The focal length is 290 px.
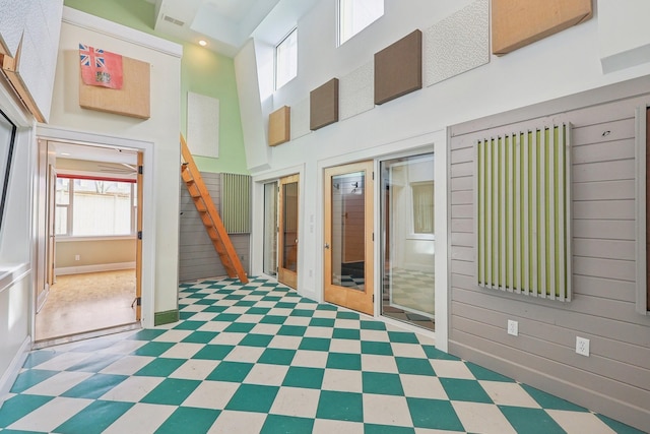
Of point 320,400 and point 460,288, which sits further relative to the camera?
point 460,288

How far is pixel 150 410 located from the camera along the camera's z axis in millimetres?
1993

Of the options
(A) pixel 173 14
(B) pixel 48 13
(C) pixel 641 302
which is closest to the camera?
(C) pixel 641 302

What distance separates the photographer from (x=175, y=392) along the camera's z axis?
2.20 meters

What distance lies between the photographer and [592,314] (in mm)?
2049

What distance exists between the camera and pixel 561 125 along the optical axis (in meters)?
2.14

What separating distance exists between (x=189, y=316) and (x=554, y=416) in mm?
3877

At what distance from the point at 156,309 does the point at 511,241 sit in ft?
12.7

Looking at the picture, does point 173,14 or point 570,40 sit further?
point 173,14

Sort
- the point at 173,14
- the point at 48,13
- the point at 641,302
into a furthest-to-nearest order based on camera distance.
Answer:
the point at 173,14 > the point at 48,13 > the point at 641,302

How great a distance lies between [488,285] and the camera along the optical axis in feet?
8.43

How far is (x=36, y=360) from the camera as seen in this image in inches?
106

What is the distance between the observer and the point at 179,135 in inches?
145

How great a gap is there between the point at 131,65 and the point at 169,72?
398 mm

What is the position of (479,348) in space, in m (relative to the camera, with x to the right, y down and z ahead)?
(1.42, 1.20, 2.67)

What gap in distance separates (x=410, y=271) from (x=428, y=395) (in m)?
1.66

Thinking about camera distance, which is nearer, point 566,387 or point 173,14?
point 566,387

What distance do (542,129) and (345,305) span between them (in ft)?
10.4

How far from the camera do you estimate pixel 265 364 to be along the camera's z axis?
265cm

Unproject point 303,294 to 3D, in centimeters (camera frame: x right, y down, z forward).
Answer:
(-37, 132, 497)

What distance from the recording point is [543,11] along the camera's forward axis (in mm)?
2209

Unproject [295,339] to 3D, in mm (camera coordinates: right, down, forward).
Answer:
(-329, 1351, 3195)

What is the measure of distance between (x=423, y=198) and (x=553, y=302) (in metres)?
1.64
